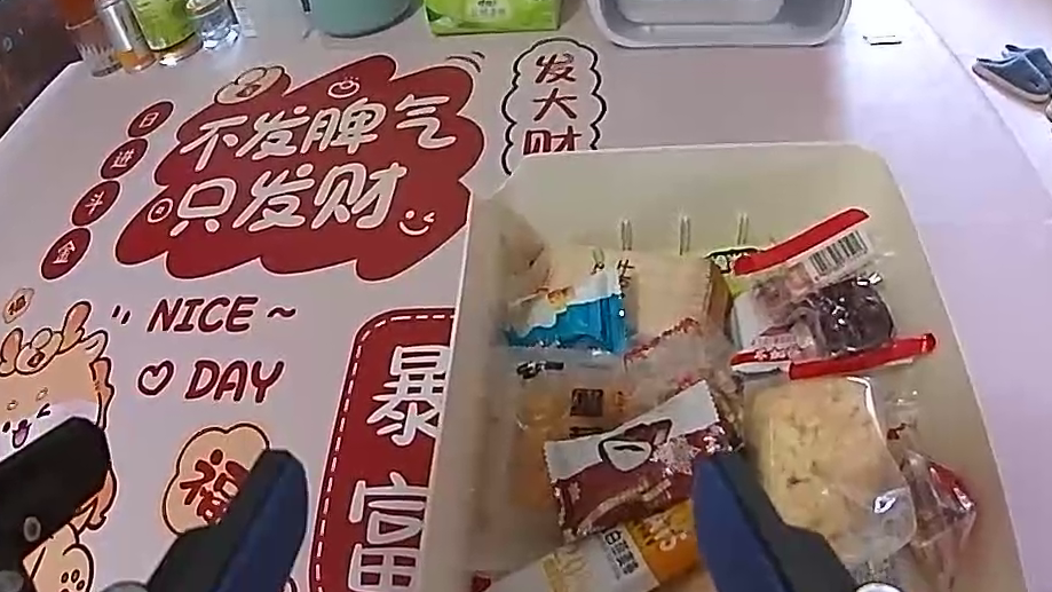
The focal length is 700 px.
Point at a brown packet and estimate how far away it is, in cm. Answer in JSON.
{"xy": [635, 457], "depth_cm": 29.1}
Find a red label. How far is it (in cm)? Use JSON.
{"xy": [822, 304], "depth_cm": 31.1}
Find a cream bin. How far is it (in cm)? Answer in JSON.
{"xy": [678, 168], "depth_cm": 39.4}
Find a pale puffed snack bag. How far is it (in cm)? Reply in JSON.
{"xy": [822, 462], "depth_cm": 25.8}
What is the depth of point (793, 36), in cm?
59.0
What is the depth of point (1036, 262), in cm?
39.3
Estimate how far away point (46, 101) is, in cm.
80.4
